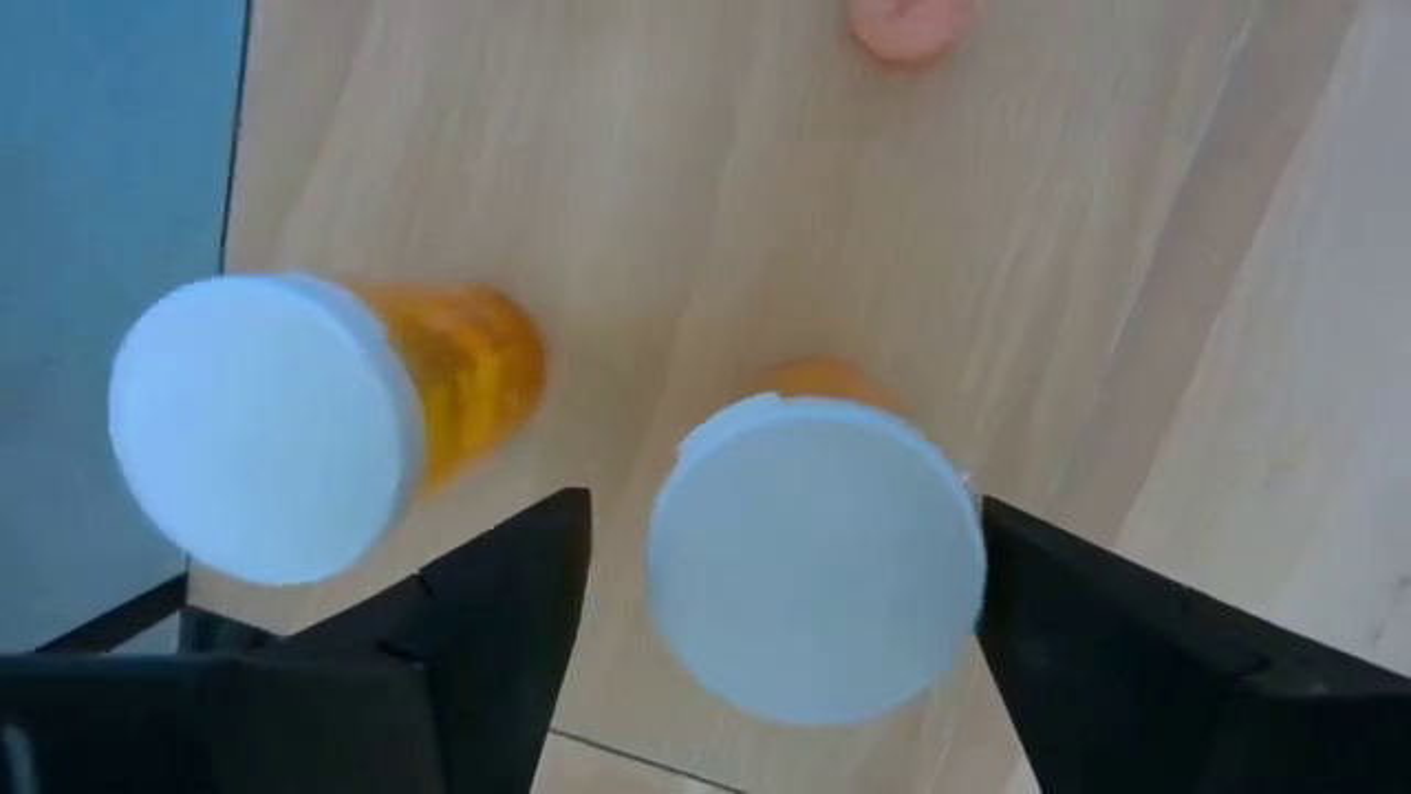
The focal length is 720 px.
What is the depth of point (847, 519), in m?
0.088
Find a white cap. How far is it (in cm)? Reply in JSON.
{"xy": [261, 393], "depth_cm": 9.6}
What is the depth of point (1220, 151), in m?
0.173
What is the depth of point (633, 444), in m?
0.162
